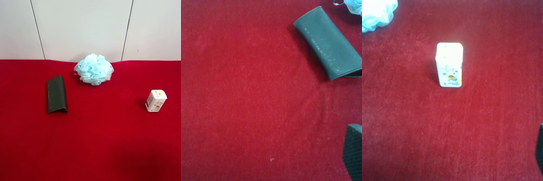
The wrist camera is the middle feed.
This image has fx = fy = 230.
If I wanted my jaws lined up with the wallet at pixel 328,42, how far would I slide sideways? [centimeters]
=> 16.5 right
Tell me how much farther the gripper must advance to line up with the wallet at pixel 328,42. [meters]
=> 0.344
